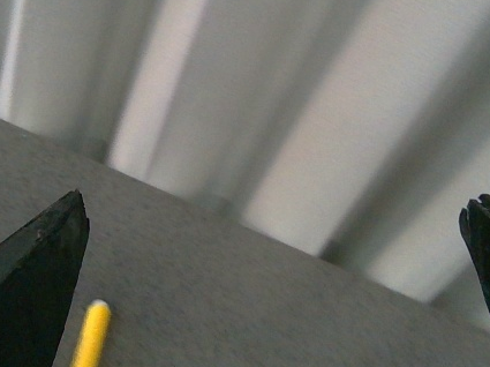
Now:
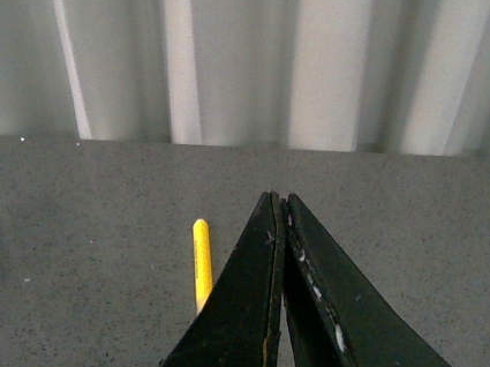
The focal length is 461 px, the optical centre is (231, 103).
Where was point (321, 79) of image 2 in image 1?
[316, 163]
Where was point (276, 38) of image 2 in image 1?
[282, 94]
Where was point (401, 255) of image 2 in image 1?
out of view
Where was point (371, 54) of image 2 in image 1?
[386, 159]
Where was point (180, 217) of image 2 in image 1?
[77, 285]
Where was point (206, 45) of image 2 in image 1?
[197, 72]
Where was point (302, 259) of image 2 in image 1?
on the gripper
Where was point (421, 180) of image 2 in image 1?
[383, 327]
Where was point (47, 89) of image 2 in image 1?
out of view
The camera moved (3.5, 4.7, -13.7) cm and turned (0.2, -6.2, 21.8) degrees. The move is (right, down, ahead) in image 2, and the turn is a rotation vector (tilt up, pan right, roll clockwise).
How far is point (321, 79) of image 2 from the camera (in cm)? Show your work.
In image 1: (316, 163)
Lens distortion: small
Without the rotation = (316, 163) rotated by (-0.2, 6.2, -21.8) degrees = (385, 120)
Shift in x = 385 - 321 = 64 px
Pixels from centre = 385 - 231 = 154 px
Depth = (focal length * move right - pixels from centre * move ahead) / shift = (461 * 3.5 - 154 * (-13.7)) / 64 = (1613.5 - (-2109.8)) / 64 = 3723.3 / 64 = 58.2 cm
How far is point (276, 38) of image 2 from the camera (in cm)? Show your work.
In image 1: (282, 94)
Lens distortion: small
Without the rotation = (282, 94) rotated by (-0.2, 6.2, -21.8) degrees = (325, 67)
Shift in x = 325 - 276 = 49 px
Pixels from centre = 325 - 231 = 94 px
Depth = (focal length * move right - pixels from centre * move ahead) / shift = (461 * 3.5 - 94 * (-13.7)) / 49 = (1613.5 - (-1287.8)) / 49 = 2901.3 / 49 = 59.2 cm
